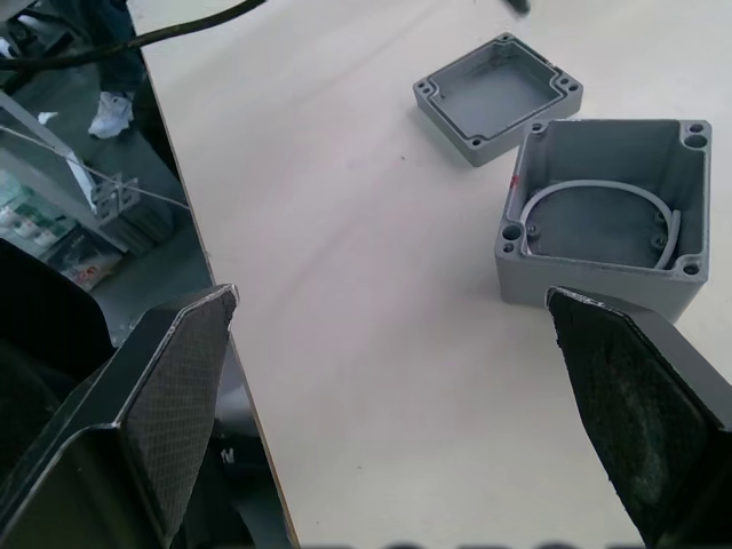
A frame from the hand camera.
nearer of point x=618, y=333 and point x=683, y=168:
point x=618, y=333
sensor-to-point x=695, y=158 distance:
170 millimetres
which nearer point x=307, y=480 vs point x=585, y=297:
point x=585, y=297
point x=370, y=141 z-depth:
291 millimetres
